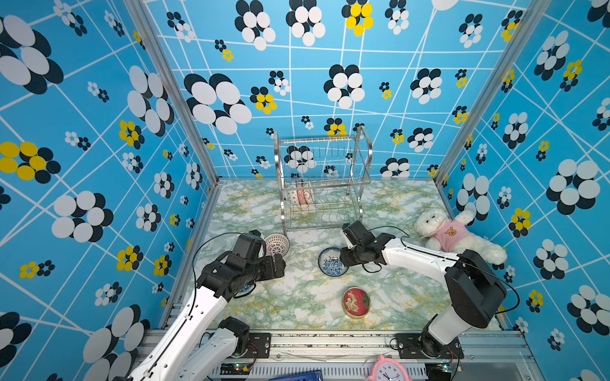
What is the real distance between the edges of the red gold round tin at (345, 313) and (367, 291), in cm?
10.6
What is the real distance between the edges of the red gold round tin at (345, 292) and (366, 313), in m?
0.10
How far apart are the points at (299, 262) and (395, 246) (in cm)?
44.3
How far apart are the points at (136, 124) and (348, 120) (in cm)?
77.0
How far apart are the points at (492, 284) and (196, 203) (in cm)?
113.8
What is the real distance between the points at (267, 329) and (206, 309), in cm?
39.8
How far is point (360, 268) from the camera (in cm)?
92.4
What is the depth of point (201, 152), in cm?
110.2
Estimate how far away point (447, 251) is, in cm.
92.0
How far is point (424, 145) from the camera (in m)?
1.11
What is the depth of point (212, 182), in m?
1.25
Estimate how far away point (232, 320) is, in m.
0.68
